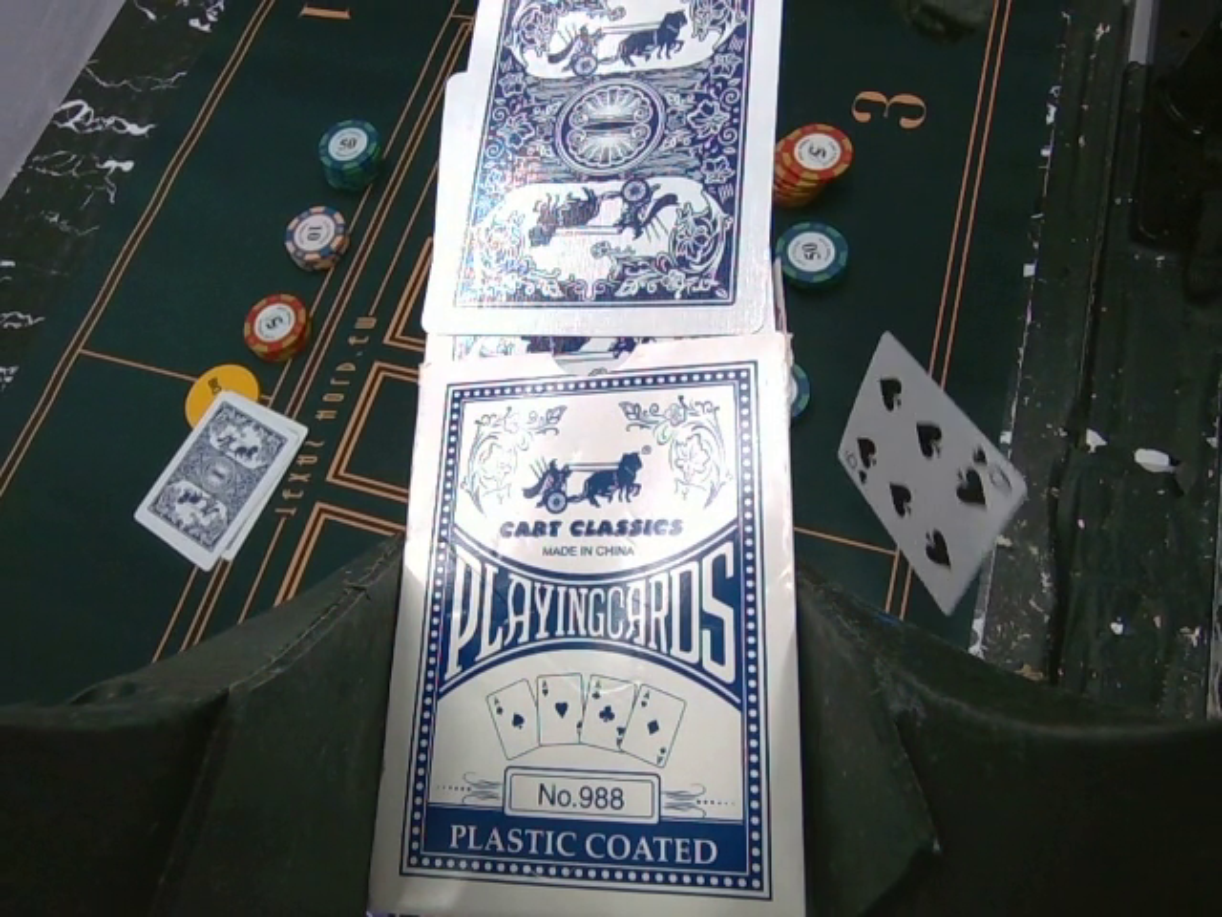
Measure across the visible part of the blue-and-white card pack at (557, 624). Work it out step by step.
Physical size ≈ 5.5 cm
Edge pixels: (400, 624), (795, 624)
Apparent size = 795 - 400 = 395 px
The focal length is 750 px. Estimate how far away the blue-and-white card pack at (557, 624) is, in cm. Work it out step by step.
Depth = focal length · physical size / apparent size = 750 · 5.5 / 395 = 10.4 cm
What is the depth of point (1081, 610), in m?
0.364
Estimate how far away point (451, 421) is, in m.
0.132
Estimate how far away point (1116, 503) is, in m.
0.378
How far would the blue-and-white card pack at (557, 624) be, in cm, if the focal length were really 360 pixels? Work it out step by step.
Depth = focal length · physical size / apparent size = 360 · 5.5 / 395 = 5.0 cm
